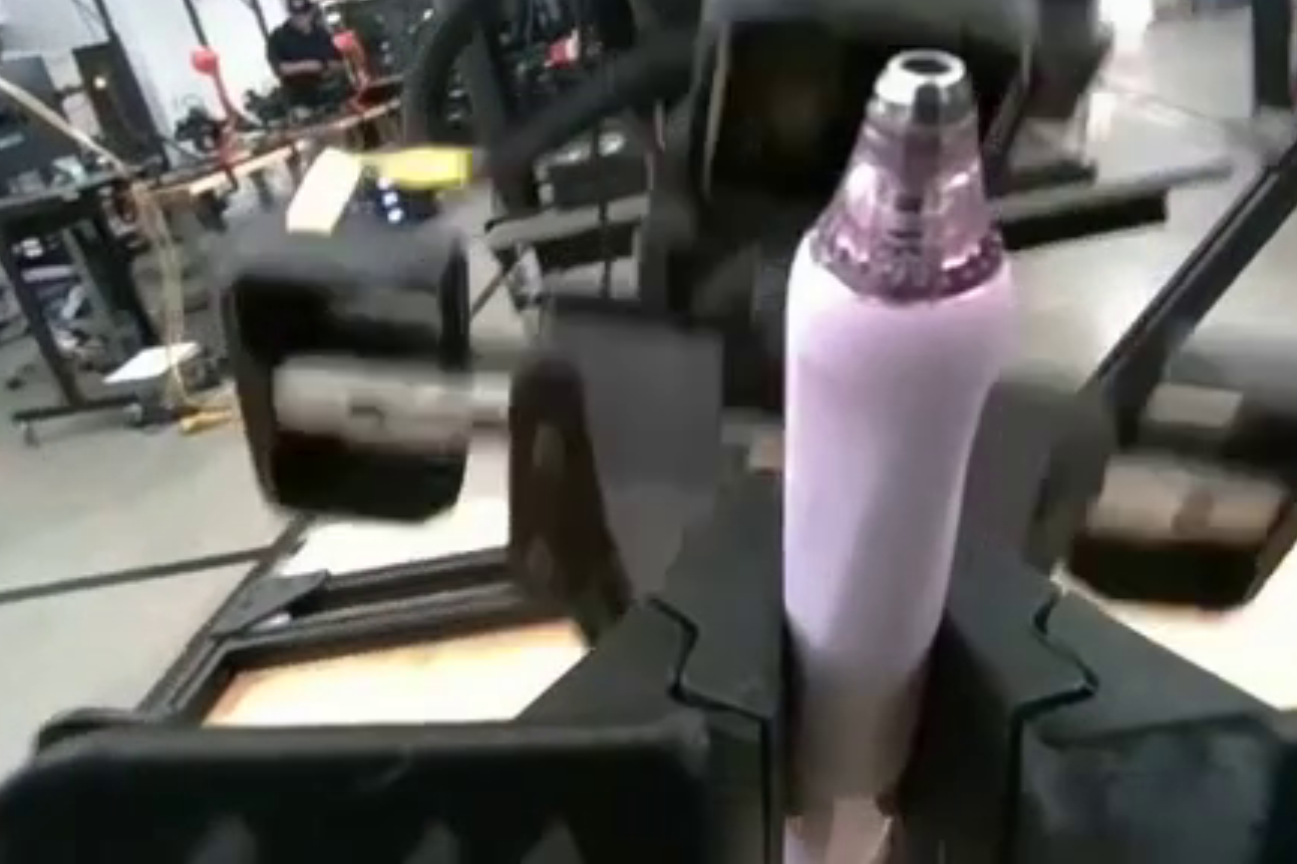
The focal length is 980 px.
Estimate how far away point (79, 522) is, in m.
3.050
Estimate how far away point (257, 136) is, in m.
4.886
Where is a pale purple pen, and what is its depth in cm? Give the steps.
Location: (895, 416)
Endpoints: (787, 456), (970, 459)
Apparent size = sqrt((970 - 787)^2 + (459 - 456)^2) = 183 px
Physical size: about 1.2 cm
Depth = focal length * physical size / apparent size = 980 * 1.2 / 183 = 6.4 cm
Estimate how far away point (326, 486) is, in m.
0.177
